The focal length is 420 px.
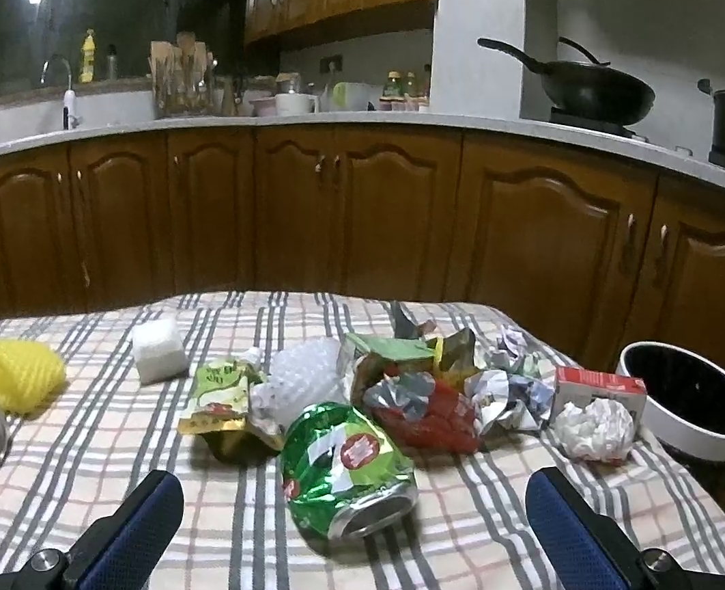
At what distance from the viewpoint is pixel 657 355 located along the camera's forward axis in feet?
1.467

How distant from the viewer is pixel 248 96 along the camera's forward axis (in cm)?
179.8

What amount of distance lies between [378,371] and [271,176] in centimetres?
133.1

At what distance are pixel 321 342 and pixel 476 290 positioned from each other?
2.447 feet

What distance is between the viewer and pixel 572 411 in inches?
11.48

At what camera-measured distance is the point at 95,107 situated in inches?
55.81

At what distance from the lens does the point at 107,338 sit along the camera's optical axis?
0.413m

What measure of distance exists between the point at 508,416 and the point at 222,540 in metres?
0.217

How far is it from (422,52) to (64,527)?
1.843 m

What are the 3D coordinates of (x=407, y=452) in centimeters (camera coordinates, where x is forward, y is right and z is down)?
(29.3, 3.4, 11.4)

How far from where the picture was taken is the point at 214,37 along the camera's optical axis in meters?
1.829

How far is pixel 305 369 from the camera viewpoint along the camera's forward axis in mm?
295

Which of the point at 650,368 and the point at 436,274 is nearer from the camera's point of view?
the point at 650,368

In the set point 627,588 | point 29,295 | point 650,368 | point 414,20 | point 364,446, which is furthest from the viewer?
point 414,20

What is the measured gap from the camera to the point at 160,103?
153.6cm

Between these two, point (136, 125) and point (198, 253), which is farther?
point (198, 253)

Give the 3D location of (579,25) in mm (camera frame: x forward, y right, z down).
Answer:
(1079, 727, -942)

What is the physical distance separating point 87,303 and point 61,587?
147.8 centimetres

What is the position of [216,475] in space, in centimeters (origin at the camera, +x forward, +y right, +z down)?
(25.5, -9.9, 12.0)

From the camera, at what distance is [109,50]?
1.443 m

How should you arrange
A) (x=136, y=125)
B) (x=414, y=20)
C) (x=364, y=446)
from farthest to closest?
1. (x=414, y=20)
2. (x=136, y=125)
3. (x=364, y=446)

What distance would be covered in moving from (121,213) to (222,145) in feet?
1.460

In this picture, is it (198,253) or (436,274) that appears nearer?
(436,274)
